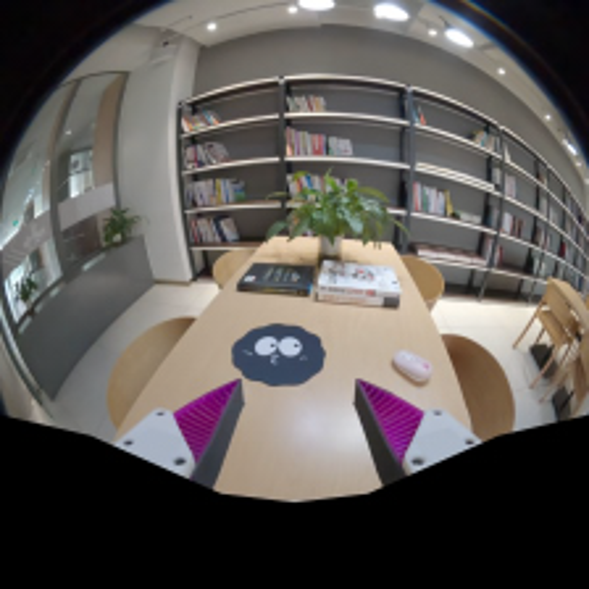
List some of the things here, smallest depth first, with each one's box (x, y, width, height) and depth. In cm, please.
- black cartoon mouse pad: [231, 323, 95, 64], 51.2 cm
- wooden chair: [108, 318, 89, 111], 53.7 cm
- green potted plant: [266, 171, 142, 87], 71.7 cm
- white book: [318, 260, 84, 37], 73.6 cm
- black book: [237, 263, 79, 34], 79.4 cm
- wooden chair: [402, 255, 42, 55], 100.0 cm
- wooden chair: [213, 250, 42, 39], 114.5 cm
- white book: [337, 139, 15, 19], 175.8 cm
- green potted plant: [103, 208, 36, 39], 191.8 cm

